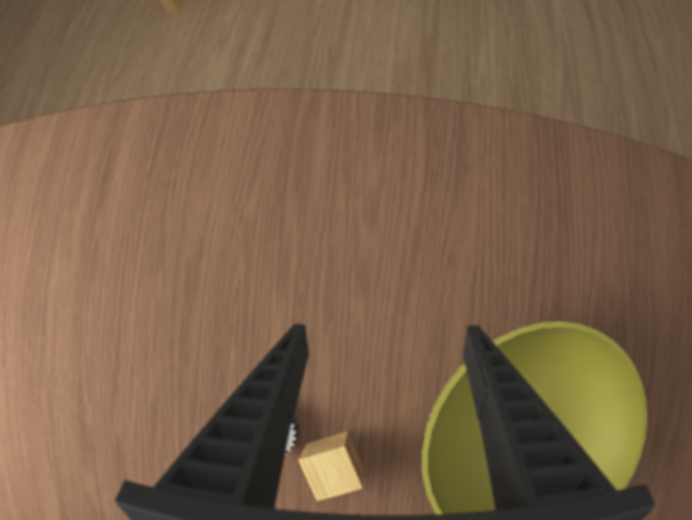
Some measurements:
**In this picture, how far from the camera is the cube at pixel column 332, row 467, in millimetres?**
About 191 mm

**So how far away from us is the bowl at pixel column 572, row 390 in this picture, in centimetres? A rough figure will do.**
About 21 cm

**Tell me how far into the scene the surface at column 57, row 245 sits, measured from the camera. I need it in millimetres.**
About 252 mm

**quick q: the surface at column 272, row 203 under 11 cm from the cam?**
No

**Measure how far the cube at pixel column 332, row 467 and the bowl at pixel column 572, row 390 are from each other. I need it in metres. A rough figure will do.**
About 0.16 m

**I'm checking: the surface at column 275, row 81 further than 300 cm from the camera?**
No

